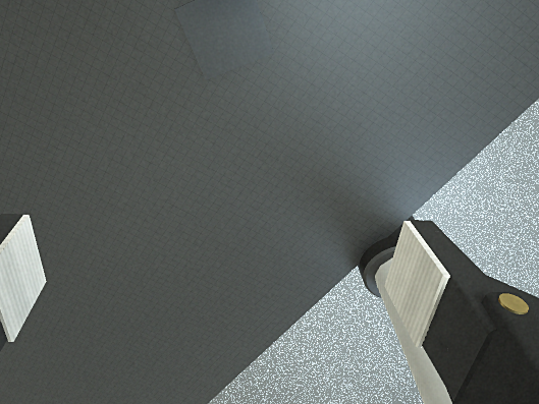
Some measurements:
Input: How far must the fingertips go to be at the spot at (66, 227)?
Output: approx. 407 millimeters
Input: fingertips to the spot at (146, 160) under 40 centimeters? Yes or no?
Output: yes
